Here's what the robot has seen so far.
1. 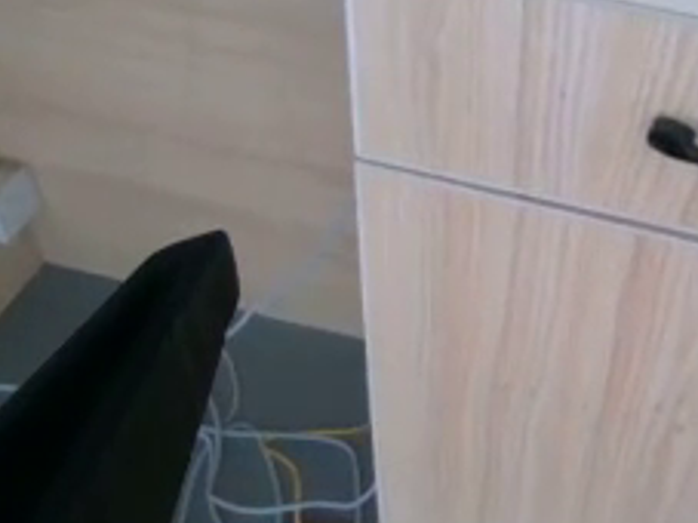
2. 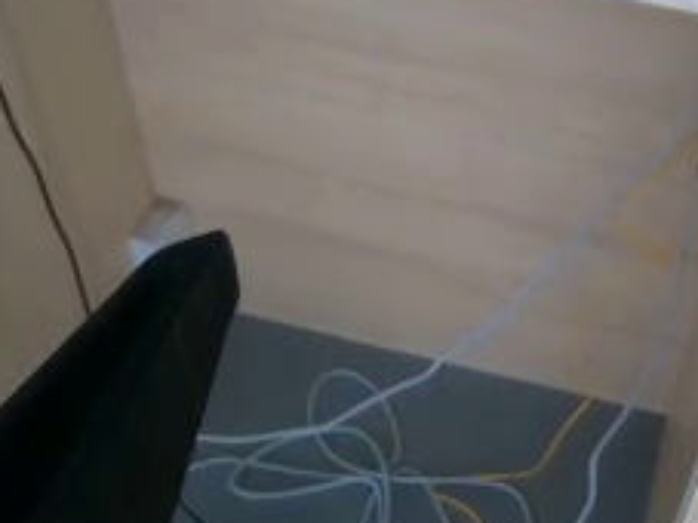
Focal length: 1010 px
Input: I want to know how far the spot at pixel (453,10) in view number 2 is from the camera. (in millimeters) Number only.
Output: 1047
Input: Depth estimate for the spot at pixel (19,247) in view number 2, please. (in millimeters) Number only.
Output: 1194
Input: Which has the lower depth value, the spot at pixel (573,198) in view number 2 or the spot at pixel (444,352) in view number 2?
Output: spot at pixel (573,198) in view number 2
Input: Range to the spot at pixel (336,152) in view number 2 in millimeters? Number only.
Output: 1244
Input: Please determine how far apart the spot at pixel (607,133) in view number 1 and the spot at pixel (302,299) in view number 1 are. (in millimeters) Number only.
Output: 988
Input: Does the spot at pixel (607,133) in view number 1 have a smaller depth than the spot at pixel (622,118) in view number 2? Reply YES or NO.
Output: YES
